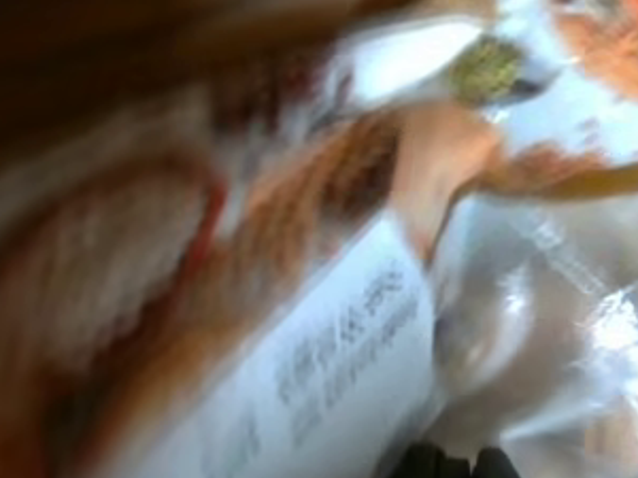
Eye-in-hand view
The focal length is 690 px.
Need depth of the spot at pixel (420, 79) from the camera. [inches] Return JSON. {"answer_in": 3.2}
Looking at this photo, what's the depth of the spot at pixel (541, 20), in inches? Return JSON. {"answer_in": 3.2}
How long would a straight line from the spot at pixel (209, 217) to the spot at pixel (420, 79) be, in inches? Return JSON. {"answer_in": 1.1}
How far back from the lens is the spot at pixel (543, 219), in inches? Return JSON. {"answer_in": 3.3}
